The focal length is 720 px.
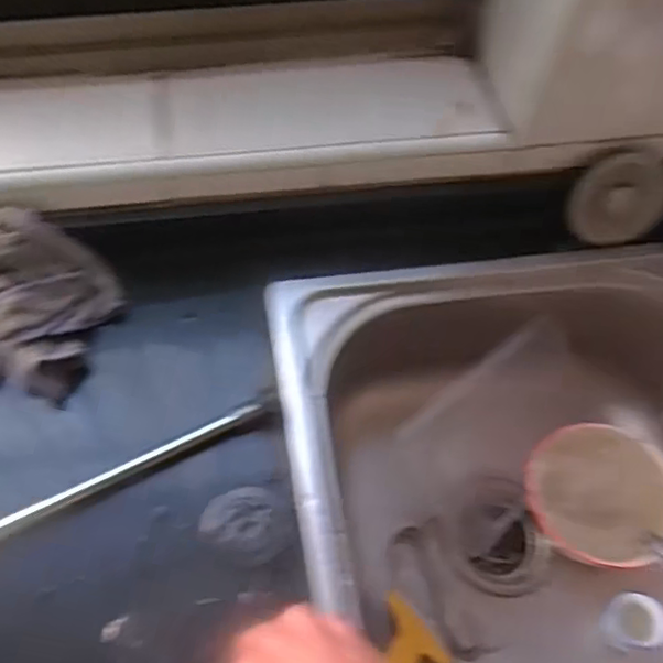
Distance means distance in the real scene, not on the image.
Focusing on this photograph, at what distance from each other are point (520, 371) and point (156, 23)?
1.583 feet

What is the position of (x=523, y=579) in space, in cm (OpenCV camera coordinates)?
(18.3, 23.8, 70.3)

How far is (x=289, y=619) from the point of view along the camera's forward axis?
0.433 metres

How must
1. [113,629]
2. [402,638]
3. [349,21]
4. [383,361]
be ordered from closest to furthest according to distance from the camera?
[113,629]
[402,638]
[349,21]
[383,361]

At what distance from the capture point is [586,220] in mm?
659

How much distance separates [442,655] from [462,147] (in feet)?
1.400

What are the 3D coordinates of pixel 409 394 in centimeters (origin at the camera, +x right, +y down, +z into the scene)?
(7.8, 6.4, 73.9)

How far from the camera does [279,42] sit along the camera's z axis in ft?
2.084

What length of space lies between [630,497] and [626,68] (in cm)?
39.9

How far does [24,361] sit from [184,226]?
229 mm

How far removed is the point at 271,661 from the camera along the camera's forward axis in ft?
1.348

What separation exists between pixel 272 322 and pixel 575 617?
0.415 m

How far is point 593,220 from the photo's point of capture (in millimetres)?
660

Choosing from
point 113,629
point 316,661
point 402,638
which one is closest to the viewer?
point 316,661

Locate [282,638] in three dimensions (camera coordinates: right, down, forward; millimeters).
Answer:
(-29, 180, 422)

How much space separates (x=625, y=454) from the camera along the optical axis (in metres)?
0.678

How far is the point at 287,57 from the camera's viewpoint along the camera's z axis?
25.30 inches

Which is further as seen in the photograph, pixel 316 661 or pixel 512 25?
pixel 512 25

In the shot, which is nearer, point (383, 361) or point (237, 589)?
point (237, 589)

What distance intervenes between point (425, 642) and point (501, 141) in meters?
0.413

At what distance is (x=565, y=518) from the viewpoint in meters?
0.661

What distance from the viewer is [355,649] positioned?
426mm

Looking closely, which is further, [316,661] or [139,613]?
[139,613]
